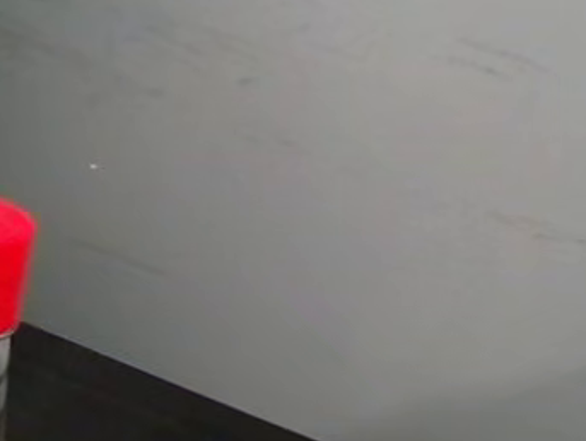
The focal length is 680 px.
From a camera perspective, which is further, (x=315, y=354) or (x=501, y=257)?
(x=315, y=354)

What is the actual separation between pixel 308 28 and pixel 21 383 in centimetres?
43.6

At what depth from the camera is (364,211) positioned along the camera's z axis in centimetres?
69.1

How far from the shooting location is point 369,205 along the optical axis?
68.9 centimetres

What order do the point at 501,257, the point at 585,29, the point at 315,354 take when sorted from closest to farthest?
the point at 585,29 → the point at 501,257 → the point at 315,354

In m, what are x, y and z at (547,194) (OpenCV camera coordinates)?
(0.248, -0.025, 0.659)

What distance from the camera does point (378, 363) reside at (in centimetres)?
71.8

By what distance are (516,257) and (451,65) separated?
0.652 feet

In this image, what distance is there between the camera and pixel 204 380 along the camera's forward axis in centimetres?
75.7

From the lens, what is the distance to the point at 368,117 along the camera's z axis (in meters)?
0.673

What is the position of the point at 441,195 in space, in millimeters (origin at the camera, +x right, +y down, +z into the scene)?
(148, -24, 676)

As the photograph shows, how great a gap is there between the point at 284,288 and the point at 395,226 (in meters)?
0.135

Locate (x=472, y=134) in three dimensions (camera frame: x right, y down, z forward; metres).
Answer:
(0.174, -0.083, 0.660)

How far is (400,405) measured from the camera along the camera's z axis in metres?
0.723

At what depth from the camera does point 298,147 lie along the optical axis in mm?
690

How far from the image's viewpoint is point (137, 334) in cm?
76.1

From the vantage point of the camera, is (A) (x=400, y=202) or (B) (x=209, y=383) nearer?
(A) (x=400, y=202)

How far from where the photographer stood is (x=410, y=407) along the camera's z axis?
72.1 cm

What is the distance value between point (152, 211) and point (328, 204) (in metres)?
0.192

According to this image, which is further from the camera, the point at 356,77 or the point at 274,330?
the point at 274,330

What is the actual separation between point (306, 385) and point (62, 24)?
46.3cm

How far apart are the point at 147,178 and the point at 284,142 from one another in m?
0.154

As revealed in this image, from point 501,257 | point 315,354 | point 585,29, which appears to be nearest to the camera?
point 585,29
